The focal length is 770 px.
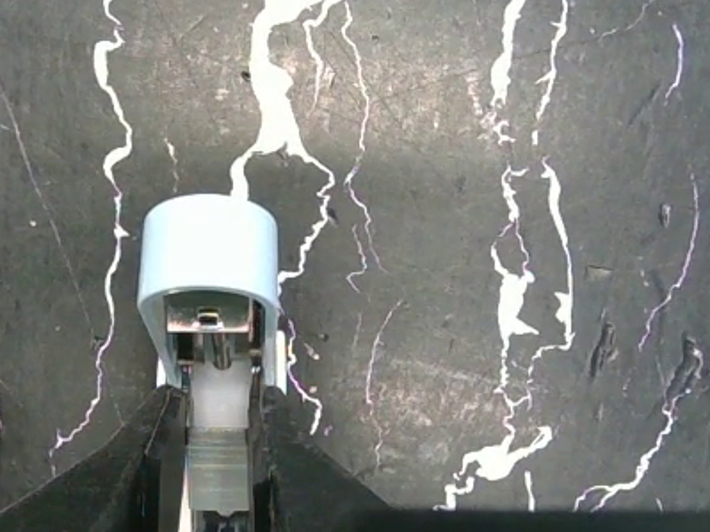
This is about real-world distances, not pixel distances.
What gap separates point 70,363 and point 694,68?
160mm

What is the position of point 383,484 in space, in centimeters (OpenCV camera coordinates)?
(0.7, 5.5, 19.2)

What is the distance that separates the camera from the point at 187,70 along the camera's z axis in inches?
6.86

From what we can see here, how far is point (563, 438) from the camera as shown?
196mm

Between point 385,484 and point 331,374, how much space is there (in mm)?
32

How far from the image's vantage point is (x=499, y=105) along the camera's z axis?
0.184 m

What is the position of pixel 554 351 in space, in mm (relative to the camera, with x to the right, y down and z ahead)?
(47, 21, 192)

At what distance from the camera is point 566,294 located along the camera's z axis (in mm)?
191

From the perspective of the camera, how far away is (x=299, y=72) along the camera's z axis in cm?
17.7

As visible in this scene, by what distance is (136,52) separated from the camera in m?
0.172

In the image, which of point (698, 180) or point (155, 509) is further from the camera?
point (698, 180)

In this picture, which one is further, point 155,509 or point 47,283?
point 47,283

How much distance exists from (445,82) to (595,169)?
4.0 centimetres

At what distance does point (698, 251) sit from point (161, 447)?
0.137m

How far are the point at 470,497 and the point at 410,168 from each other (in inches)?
3.26

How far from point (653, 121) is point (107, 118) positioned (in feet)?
0.410

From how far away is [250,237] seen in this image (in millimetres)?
121

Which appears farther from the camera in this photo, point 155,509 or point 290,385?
point 290,385

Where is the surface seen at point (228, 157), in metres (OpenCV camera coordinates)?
(-0.029, -0.025, 0.178)

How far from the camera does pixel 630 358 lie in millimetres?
195

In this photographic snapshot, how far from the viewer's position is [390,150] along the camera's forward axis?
0.182 metres
